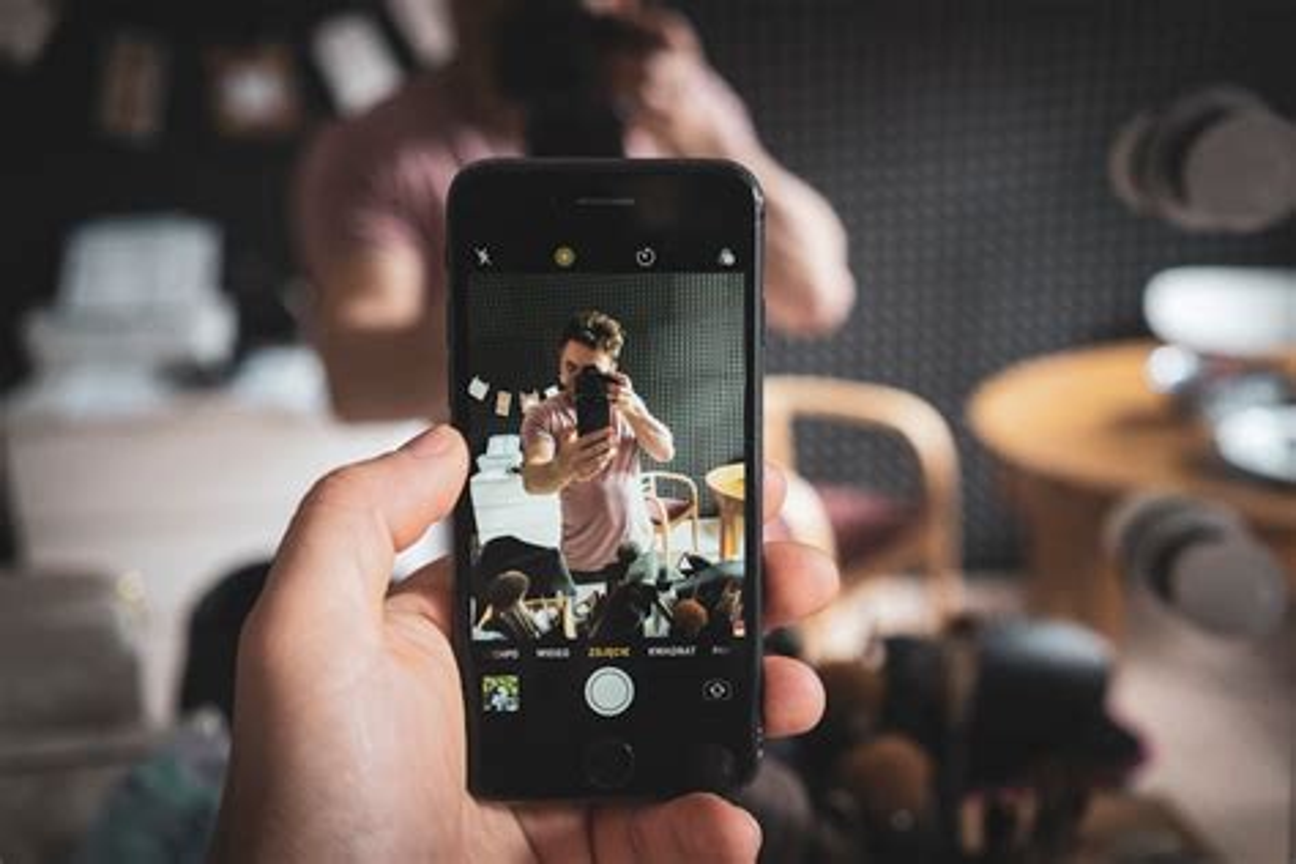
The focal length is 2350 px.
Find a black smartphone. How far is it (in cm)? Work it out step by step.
Location: (611, 504)
Endpoints: (600, 159), (611, 794)
Size in pixels = √((611 - 600)² + (794 - 159)²) = 635 px
Real size ≈ 13.7 cm
Depth = focal length × real size / size in pixels = 2350 × 13.7 / 635 = 50.7 cm
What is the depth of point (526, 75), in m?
0.621
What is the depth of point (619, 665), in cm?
52.6
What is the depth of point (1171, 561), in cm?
60.1
